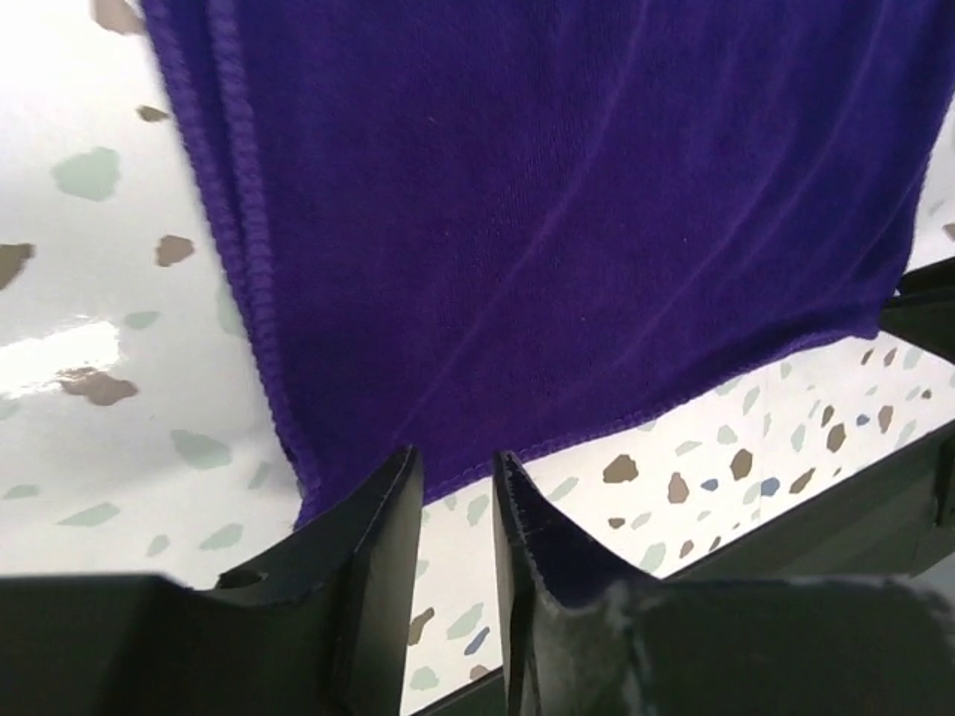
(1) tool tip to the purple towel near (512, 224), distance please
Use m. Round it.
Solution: 0.08
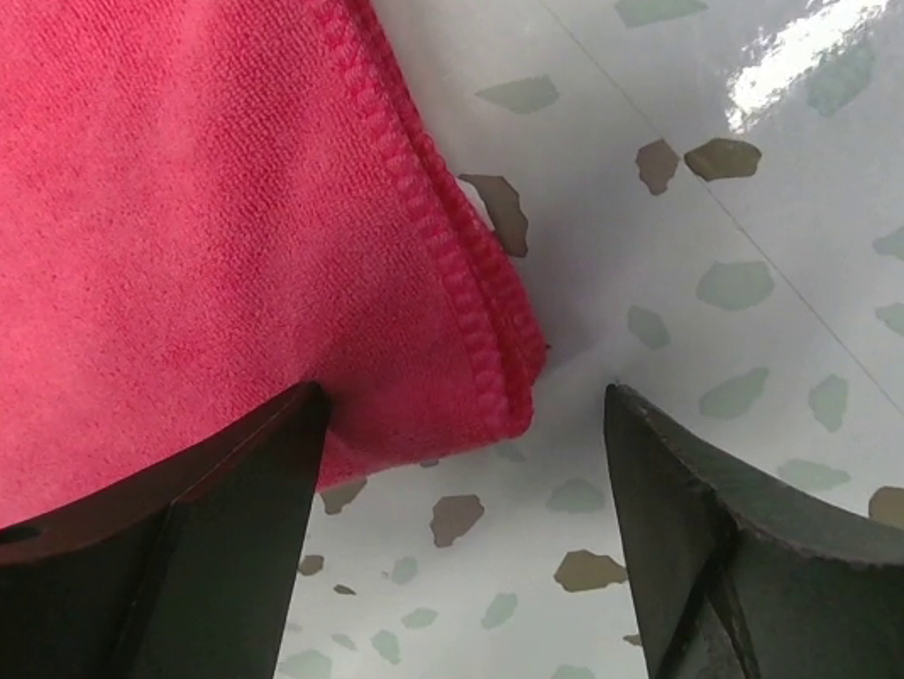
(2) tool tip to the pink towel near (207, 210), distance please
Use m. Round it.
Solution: 0.07
